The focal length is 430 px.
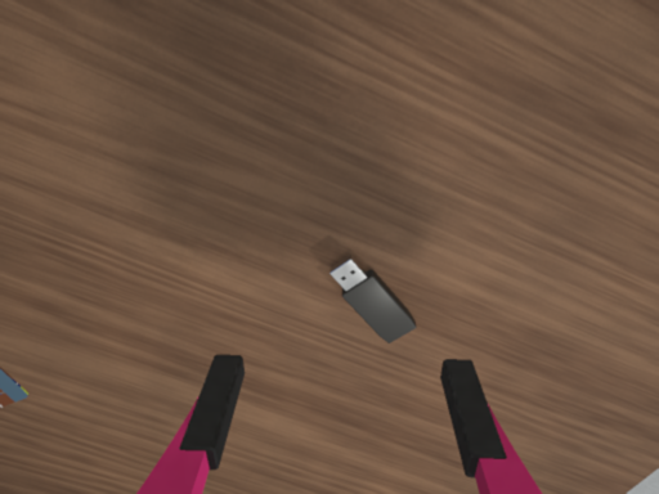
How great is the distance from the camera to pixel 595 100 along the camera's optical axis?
15.9 centimetres

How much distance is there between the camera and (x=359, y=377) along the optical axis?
22.8 cm

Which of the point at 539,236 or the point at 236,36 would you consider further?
the point at 539,236

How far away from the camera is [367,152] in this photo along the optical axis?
0.562 feet

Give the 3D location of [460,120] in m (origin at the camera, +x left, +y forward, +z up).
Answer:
(-0.050, 0.164, 0.048)

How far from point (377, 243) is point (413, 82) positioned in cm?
6.7

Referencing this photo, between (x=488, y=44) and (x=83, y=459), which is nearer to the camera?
(x=488, y=44)

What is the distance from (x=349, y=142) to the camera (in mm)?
170

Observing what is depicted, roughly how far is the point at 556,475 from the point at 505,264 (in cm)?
15.5

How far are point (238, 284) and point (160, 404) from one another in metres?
0.097

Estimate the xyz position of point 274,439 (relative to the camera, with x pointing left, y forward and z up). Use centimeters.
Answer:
(3.2, 25.3, -11.2)

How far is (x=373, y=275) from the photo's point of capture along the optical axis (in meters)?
0.191

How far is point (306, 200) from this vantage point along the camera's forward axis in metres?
0.182

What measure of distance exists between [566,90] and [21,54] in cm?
20.1

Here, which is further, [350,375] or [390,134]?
[350,375]

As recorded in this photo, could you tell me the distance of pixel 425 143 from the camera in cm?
16.9

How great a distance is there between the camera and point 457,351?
21.7 centimetres
